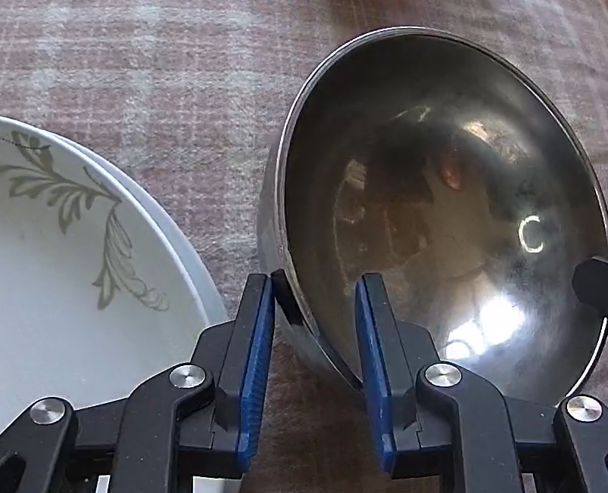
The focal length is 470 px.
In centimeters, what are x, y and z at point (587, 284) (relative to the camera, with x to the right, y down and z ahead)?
(11.0, 1.9, 15.9)

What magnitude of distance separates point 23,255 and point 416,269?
141 millimetres

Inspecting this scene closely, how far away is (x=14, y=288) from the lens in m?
0.144

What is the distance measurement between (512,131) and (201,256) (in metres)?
0.139

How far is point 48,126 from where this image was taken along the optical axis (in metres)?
0.179

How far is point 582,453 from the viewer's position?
59mm

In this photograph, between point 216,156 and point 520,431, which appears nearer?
point 520,431

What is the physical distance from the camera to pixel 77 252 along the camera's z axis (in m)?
0.146

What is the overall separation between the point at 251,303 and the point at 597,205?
0.147 meters

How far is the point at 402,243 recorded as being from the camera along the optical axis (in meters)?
0.167

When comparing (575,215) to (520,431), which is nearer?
(520,431)

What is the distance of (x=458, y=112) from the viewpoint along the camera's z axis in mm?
168

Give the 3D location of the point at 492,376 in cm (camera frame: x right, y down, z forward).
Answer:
(6.9, 5.1, 16.1)

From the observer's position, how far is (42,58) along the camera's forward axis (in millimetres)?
183

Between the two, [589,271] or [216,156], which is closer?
[589,271]

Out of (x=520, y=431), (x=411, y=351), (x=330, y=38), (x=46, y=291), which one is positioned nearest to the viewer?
(x=520, y=431)

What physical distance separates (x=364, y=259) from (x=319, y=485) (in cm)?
10.9

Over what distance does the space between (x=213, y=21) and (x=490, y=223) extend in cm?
16.6

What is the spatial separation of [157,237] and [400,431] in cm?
9.1

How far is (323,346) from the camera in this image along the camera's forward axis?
0.114 meters

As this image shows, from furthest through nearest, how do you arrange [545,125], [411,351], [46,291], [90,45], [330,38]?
[330,38] > [90,45] > [545,125] > [46,291] > [411,351]

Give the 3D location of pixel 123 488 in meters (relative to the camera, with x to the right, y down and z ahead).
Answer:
(-0.026, 0.036, 0.057)

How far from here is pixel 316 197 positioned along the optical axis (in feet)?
0.482
